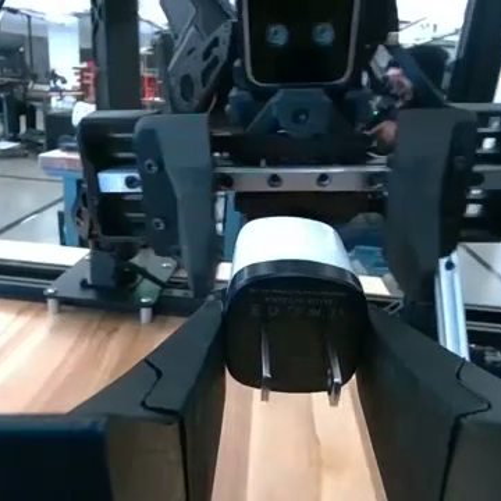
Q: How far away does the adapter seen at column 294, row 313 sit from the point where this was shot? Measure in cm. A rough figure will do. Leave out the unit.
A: 9
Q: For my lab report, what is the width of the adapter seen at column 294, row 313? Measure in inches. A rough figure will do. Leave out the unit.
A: 1
